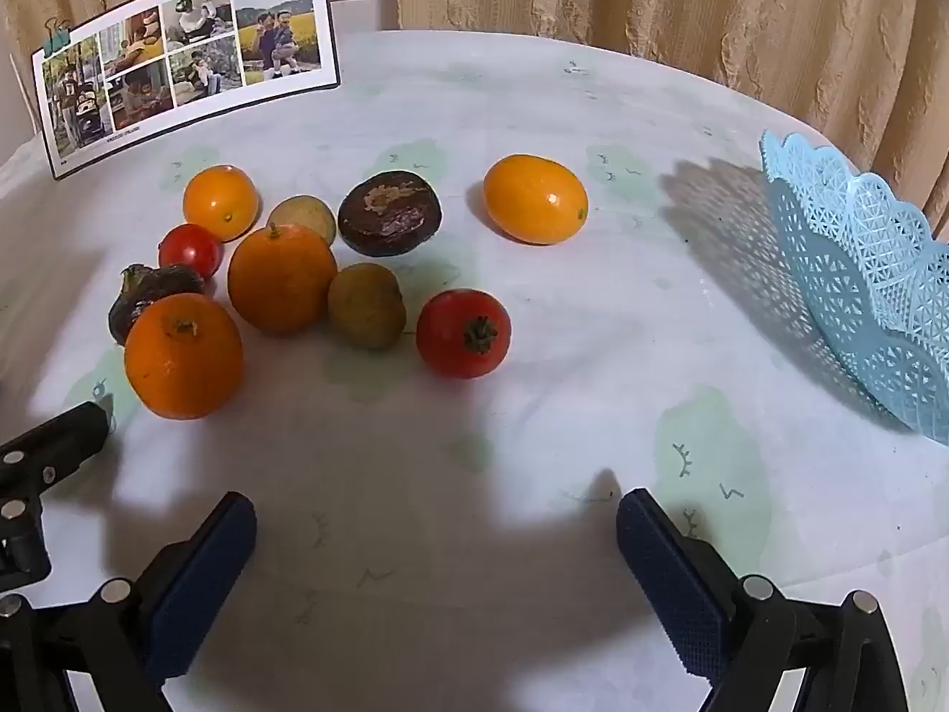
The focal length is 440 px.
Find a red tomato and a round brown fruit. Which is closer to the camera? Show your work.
Red tomato: at (463, 327), depth ≈ 12.3 cm
Round brown fruit: at (302, 210), depth ≈ 16.3 cm
Depths: 12.3 < 16.3
Closer: red tomato
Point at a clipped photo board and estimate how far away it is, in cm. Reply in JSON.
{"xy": [234, 37], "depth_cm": 26.8}
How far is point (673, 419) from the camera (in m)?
0.13
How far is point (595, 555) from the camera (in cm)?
10.5
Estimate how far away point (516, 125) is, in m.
0.25
